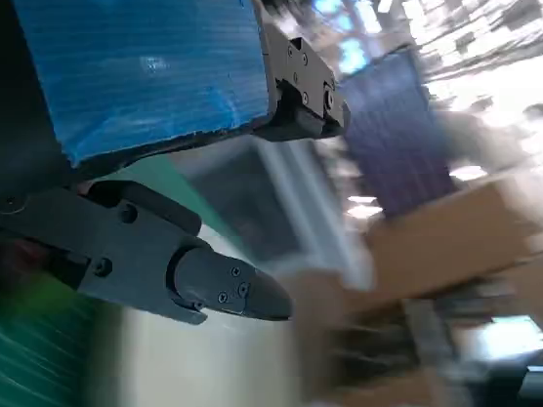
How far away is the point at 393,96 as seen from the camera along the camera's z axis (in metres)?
1.42

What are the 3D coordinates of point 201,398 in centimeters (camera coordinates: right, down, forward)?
(-6.2, 17.4, 33.8)

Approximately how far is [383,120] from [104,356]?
1379mm

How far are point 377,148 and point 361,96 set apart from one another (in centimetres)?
21.2

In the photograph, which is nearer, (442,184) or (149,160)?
(149,160)

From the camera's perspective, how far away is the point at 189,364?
343mm

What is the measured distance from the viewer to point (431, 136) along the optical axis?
56.84 inches

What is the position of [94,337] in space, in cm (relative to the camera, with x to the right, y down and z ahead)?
(-12.5, 9.4, 26.9)

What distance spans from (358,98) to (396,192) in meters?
0.41

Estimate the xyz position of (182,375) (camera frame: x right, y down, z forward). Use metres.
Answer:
(-0.077, 0.148, 0.328)

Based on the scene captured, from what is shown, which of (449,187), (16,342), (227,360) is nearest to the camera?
(16,342)

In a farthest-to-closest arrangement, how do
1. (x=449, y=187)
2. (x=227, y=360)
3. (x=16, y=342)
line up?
(x=449, y=187)
(x=227, y=360)
(x=16, y=342)

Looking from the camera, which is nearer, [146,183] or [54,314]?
[54,314]

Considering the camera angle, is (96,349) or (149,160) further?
(149,160)

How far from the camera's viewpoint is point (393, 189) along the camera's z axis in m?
1.54

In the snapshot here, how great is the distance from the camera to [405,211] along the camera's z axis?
5.086 feet

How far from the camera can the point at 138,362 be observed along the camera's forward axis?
0.29 meters

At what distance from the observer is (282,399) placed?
419 mm

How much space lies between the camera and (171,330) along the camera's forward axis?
340 millimetres

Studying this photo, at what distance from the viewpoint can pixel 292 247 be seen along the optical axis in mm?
1837

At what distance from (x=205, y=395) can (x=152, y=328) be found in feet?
0.28

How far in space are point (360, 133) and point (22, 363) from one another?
1.41 meters

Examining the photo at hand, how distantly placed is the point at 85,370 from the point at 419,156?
1438 millimetres
